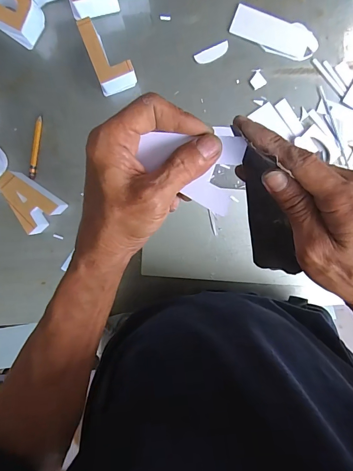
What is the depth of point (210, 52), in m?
0.46
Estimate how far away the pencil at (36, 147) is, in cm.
47.7
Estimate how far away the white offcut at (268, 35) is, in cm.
45.8
